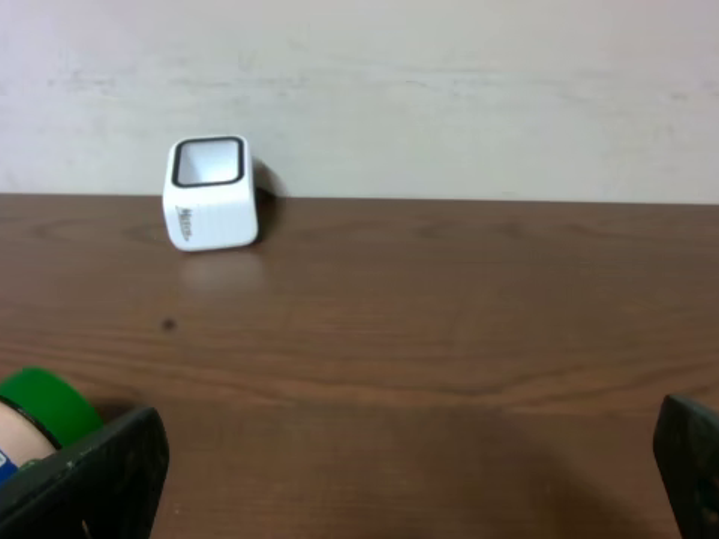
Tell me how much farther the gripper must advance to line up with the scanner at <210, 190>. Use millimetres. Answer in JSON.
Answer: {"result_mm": 385}
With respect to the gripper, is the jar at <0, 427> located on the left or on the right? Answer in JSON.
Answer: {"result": "left"}
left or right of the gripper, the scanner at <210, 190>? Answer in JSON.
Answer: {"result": "left"}
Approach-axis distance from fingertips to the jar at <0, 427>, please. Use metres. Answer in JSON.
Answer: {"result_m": 0.099}
